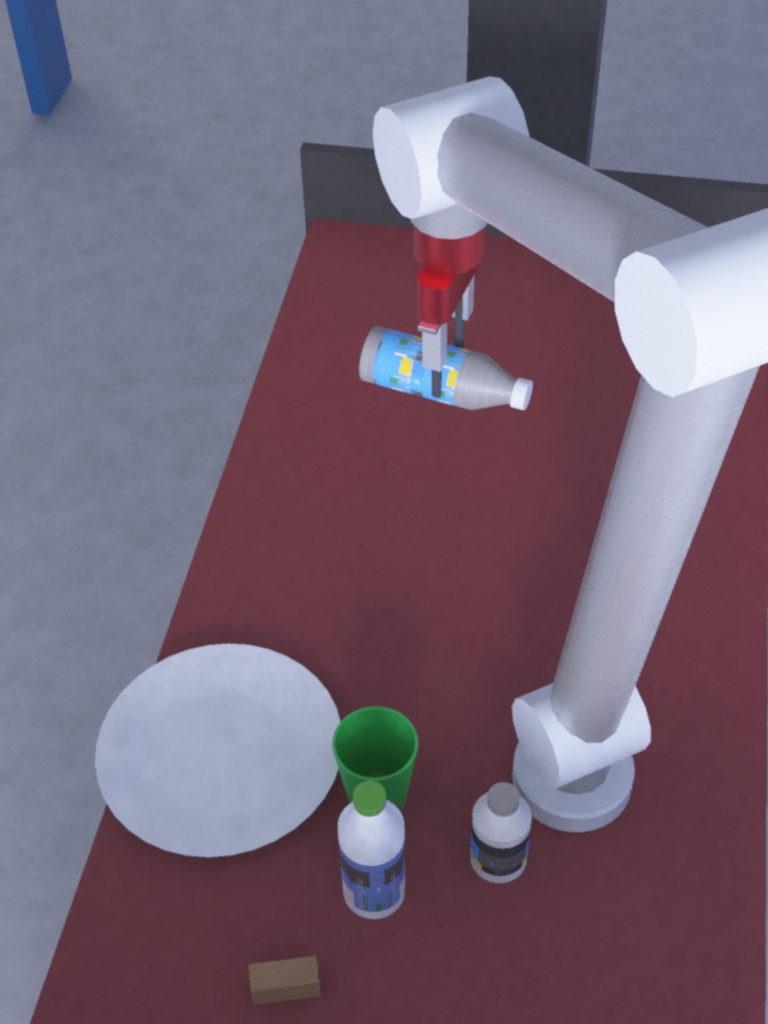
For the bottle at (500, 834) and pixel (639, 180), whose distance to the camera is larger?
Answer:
Pixel (639, 180)
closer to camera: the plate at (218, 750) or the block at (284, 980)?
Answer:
The block
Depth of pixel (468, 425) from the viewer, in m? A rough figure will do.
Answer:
~1.8 m
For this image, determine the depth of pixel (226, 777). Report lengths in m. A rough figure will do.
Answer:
~1.5 m
